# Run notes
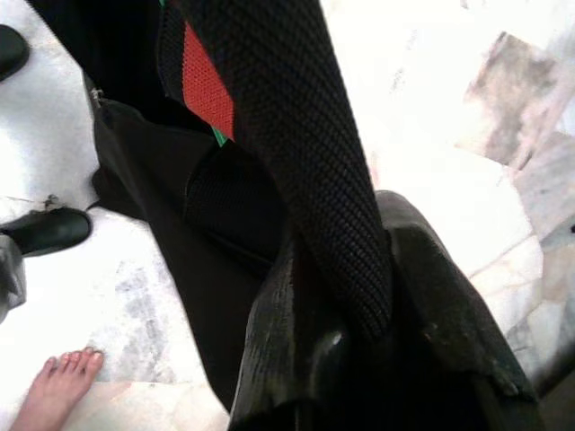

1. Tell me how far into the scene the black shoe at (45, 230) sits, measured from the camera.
581 mm
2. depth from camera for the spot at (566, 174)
1043 mm
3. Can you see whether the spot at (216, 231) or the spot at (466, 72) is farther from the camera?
the spot at (466, 72)
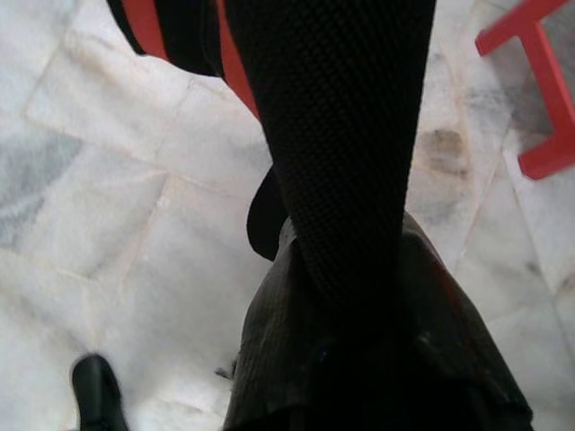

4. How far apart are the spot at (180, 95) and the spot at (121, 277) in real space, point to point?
373 mm
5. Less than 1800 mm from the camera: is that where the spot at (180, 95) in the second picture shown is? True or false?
true
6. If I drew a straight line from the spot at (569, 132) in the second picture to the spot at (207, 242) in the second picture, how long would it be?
719 mm
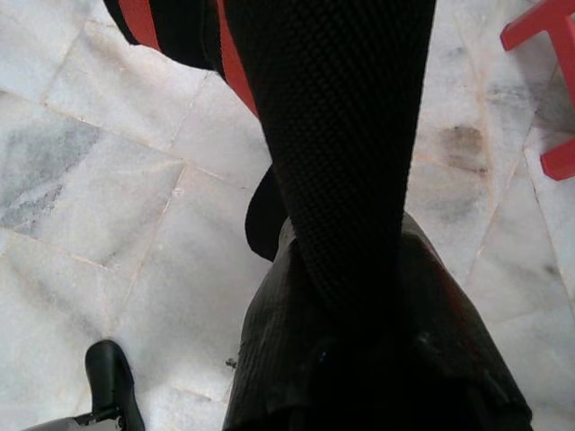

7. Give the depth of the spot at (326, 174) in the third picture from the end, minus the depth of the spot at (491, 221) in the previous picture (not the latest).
-710 mm
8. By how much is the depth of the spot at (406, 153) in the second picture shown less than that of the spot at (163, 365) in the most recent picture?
605 mm
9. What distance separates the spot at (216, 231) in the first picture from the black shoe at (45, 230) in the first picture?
597 mm
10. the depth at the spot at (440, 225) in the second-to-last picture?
753 mm
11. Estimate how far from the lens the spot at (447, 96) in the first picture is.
866 mm
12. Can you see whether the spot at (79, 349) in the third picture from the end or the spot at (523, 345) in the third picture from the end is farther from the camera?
the spot at (523, 345) in the third picture from the end
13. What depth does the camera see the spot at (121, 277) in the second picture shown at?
674 mm
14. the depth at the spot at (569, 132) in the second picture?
683 mm
